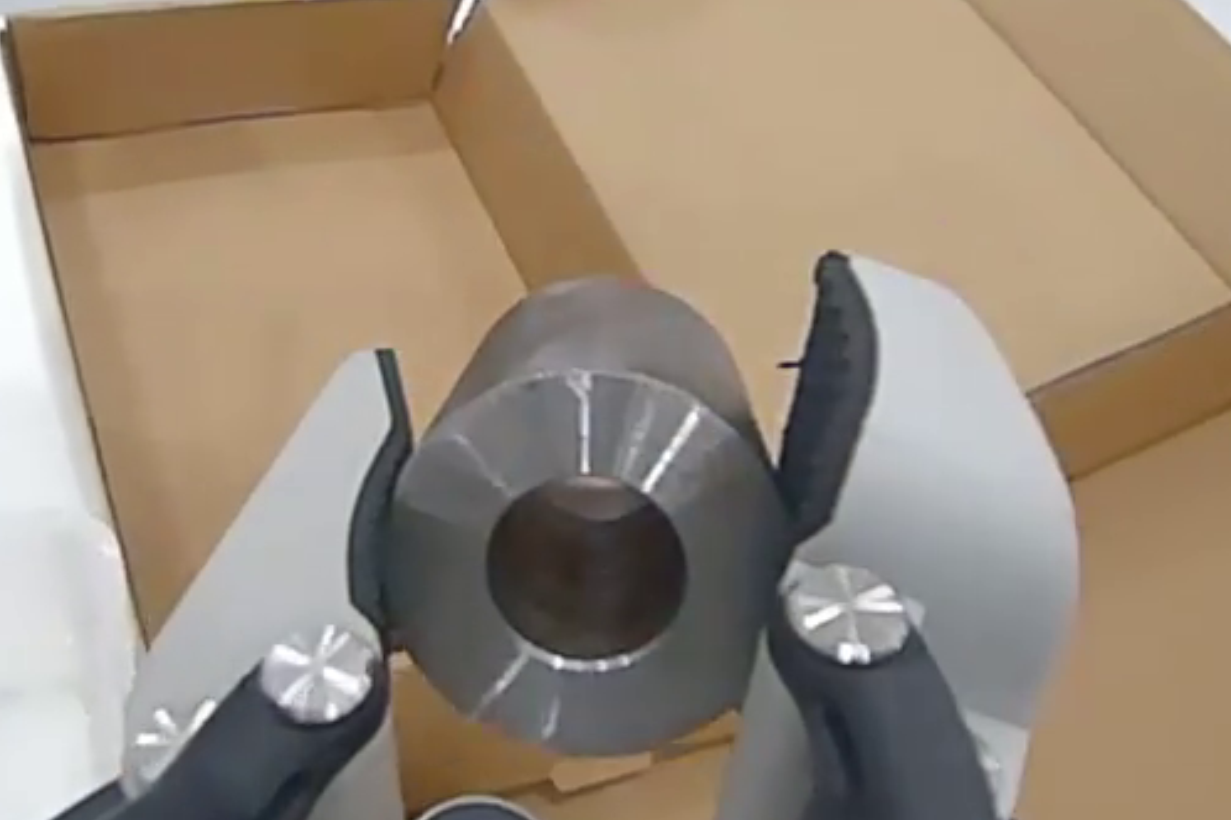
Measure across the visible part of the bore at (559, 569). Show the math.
Actual span ≈ 1.9 cm
Edge pixels: (485, 569), (685, 569)
Span in pixels = 685 − 485 = 200 px
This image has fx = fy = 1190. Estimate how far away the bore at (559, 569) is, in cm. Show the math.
Distance = focal length × actual span ÷ span in pixels = 1190 × 1.9 ÷ 200 = 11.3 cm
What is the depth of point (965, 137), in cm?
49.1
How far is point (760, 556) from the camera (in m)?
0.11
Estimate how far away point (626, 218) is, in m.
0.48
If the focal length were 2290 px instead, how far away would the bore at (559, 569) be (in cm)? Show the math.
Distance = focal length × actual span ÷ span in pixels = 2290 × 1.9 ÷ 200 = 21.8 cm
